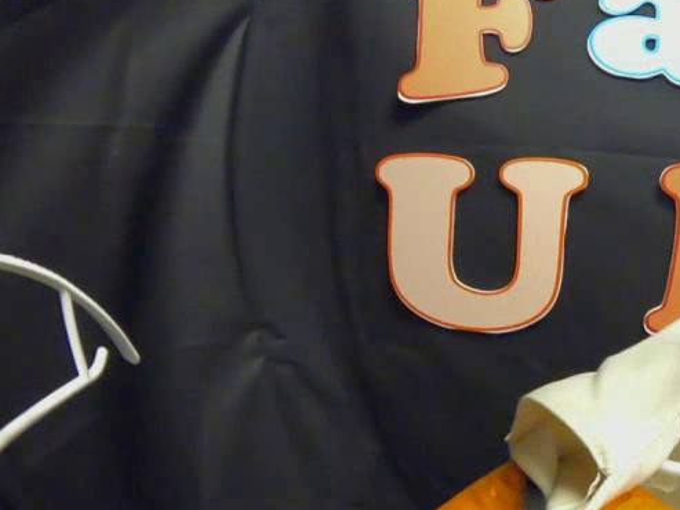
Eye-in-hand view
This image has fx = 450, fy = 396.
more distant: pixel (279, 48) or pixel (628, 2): pixel (279, 48)
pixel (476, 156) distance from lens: 68.4 cm
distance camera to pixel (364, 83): 76.8 cm
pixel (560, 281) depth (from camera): 63.2 cm
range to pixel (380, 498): 88.0 cm
